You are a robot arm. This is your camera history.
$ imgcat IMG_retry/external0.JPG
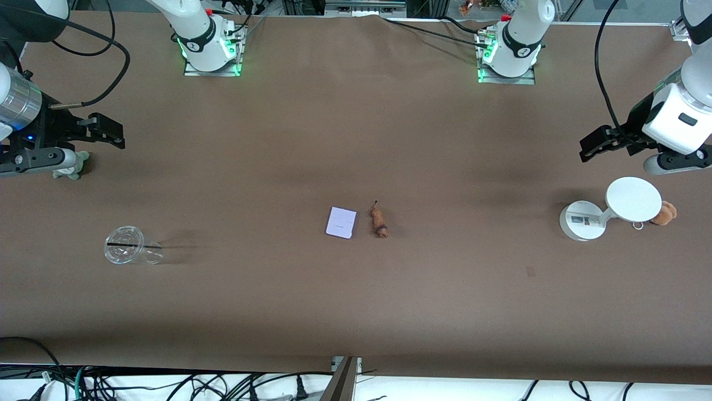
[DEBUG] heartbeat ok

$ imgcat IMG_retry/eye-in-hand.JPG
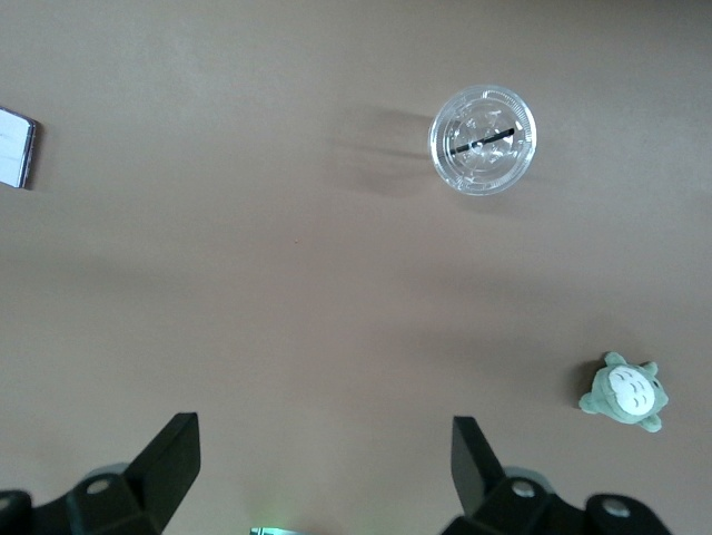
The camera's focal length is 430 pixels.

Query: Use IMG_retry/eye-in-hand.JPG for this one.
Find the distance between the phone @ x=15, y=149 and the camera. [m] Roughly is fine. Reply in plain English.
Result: Measured from the camera, the phone @ x=15, y=149 is 0.52 m away.
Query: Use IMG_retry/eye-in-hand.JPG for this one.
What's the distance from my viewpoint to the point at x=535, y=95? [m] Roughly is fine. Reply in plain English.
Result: The camera is separated from the point at x=535, y=95 by 0.52 m.
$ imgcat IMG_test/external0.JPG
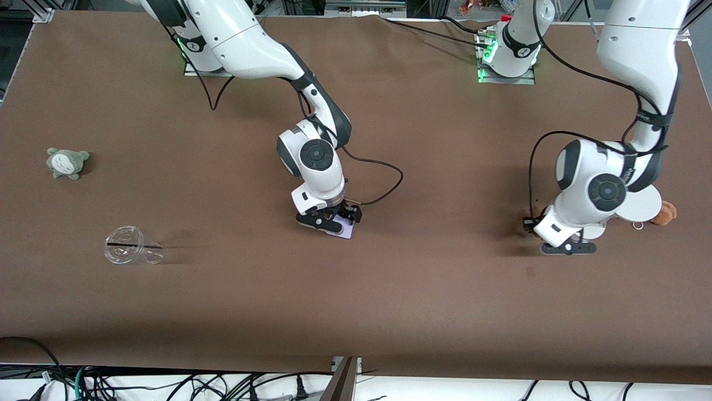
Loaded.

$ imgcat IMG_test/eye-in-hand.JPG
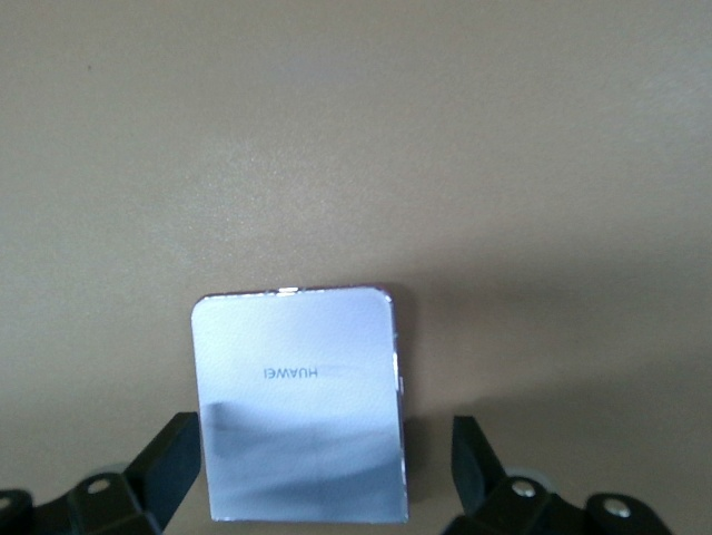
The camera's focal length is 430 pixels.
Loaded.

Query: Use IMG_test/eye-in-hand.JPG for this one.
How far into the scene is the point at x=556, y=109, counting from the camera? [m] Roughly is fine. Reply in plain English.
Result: The depth of the point at x=556, y=109 is 0.16 m.
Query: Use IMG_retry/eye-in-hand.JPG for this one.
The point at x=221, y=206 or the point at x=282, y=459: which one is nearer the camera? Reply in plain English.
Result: Of the point at x=221, y=206 and the point at x=282, y=459, nearest the camera position is the point at x=221, y=206.
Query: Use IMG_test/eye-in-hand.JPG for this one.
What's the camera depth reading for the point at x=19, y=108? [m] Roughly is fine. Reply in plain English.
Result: The point at x=19, y=108 lies at roughly 0.18 m from the camera.
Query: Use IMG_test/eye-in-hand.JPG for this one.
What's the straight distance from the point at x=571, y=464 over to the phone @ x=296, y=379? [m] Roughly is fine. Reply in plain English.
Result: The direct distance between the point at x=571, y=464 and the phone @ x=296, y=379 works out to 0.11 m.
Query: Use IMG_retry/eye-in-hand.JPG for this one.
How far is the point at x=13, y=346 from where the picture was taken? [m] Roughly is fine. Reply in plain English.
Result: The distance between the lens and the point at x=13, y=346 is 0.60 m.
